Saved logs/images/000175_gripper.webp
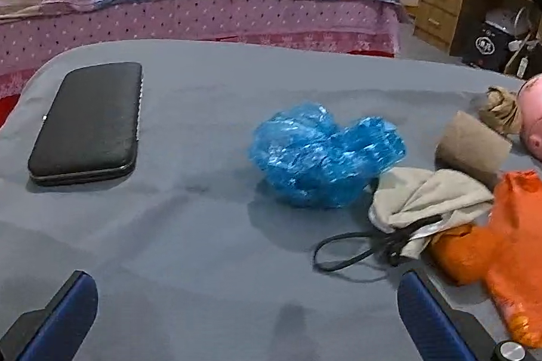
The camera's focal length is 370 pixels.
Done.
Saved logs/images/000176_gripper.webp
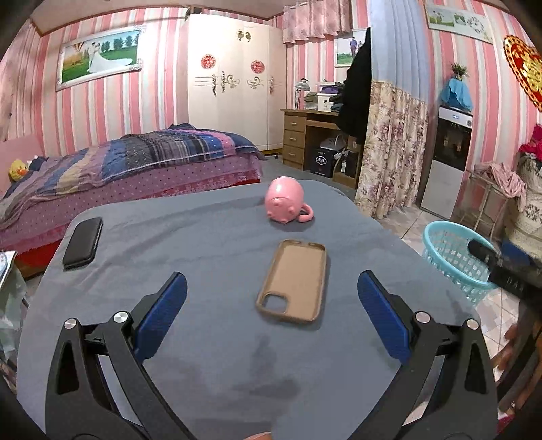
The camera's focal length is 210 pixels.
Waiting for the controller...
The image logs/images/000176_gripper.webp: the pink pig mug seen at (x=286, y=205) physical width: 8 centimetres
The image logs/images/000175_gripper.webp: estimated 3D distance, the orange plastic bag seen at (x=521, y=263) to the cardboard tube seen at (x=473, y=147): 10 centimetres
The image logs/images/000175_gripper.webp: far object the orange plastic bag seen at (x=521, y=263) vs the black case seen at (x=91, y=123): the black case
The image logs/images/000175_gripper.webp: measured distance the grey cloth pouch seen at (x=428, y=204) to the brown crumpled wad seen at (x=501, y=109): 18 centimetres
